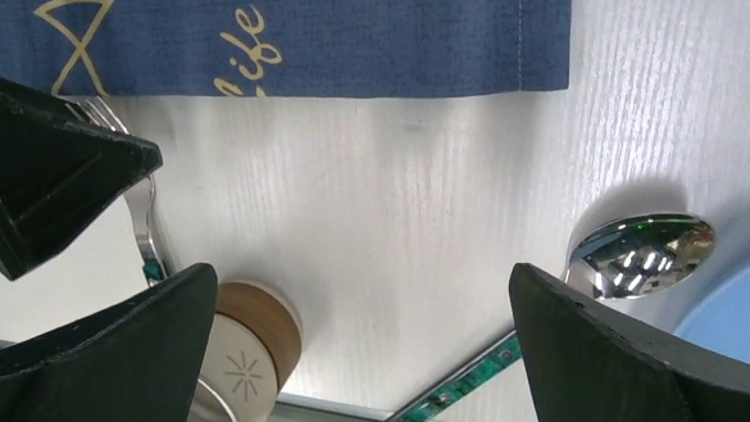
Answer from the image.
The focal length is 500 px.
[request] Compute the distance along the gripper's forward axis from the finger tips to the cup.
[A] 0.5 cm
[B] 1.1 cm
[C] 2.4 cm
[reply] C
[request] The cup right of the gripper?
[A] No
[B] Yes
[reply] A
